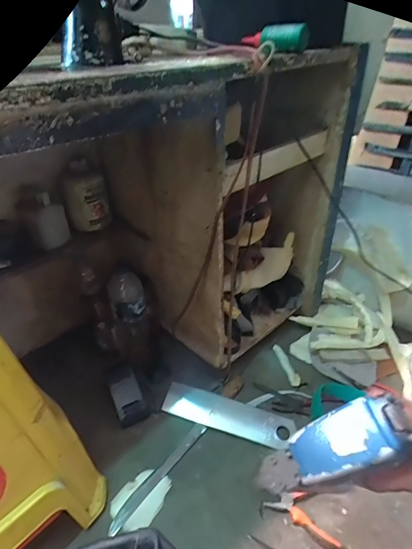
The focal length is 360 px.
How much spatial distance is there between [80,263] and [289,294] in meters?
0.590

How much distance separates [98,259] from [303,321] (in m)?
0.629

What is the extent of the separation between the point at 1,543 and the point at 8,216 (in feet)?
2.005

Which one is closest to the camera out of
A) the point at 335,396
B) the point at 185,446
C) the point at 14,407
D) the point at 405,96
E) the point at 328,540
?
the point at 14,407

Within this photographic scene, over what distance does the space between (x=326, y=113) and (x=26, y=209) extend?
0.672 metres

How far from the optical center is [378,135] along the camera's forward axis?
4.355ft

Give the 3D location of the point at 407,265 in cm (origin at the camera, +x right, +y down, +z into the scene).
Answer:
(58.6, -2.5, 103.7)

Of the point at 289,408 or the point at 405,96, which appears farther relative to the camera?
the point at 405,96

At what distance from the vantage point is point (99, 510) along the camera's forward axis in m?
0.674

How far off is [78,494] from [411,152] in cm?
148.2

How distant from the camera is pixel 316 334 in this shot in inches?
38.05

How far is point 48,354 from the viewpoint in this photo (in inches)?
38.57

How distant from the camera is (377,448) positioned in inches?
10.29

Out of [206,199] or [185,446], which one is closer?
[206,199]

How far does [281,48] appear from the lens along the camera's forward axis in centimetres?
58.9

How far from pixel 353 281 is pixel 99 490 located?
0.917m

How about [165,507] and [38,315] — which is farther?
[38,315]

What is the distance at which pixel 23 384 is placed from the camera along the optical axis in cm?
49.2

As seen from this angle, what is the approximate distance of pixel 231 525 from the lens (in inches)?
26.15

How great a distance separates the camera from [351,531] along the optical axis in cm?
65.6

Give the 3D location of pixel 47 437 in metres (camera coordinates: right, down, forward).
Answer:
(-0.249, 0.256, 0.555)

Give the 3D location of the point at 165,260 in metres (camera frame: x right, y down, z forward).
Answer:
(-0.098, -0.033, 0.849)

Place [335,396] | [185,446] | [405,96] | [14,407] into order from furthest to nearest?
[405,96] > [335,396] > [185,446] > [14,407]
